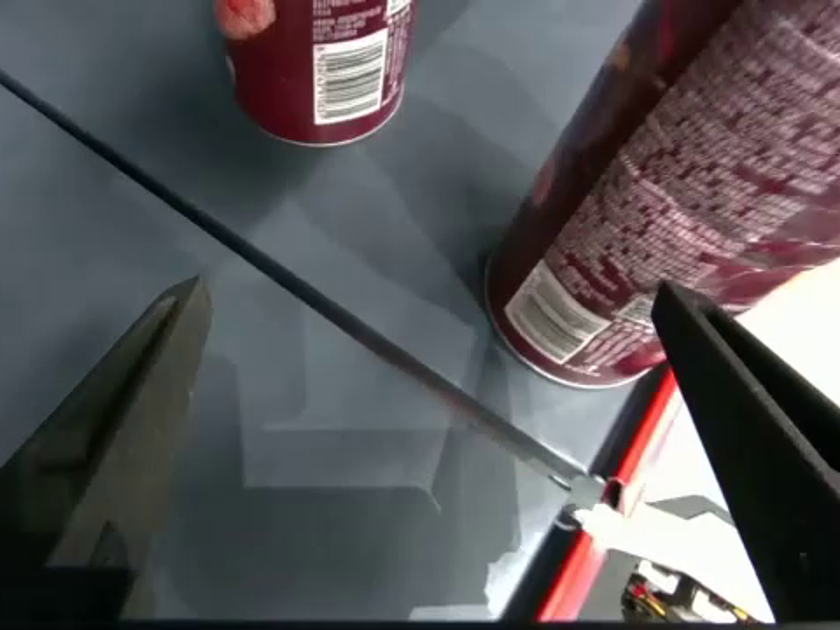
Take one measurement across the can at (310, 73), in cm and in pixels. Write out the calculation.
Actual span ≈ 5.8 cm
Endpoints: (233, 73), (403, 73)
Span in pixels = 403 − 233 = 170 px
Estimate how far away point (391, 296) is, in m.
0.197
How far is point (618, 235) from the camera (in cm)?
12.8
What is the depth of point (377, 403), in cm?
18.2
